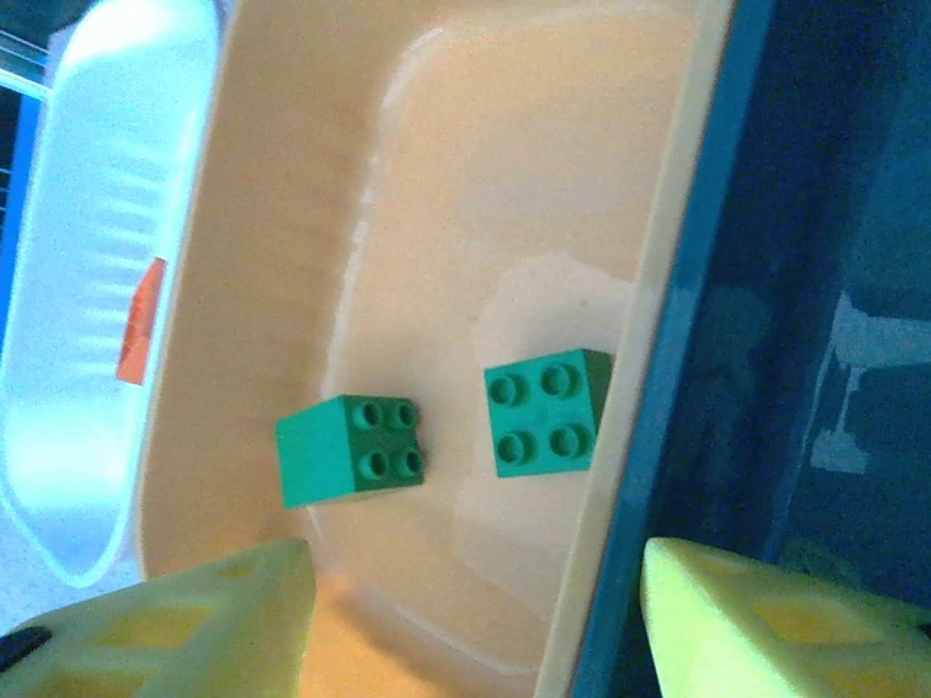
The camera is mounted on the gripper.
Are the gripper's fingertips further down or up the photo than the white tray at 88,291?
down
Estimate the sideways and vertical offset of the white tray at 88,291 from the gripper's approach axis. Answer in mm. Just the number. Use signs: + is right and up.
-212, -34
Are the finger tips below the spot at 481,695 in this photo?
no
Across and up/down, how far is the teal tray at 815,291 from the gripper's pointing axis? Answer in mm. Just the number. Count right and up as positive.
77, 29
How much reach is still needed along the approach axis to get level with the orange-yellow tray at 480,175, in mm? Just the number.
136
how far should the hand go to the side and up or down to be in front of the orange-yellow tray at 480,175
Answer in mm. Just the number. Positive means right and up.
2, 41
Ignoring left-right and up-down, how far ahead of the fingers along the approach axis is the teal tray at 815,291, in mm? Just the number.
52
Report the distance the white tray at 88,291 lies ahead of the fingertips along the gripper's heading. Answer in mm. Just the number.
225
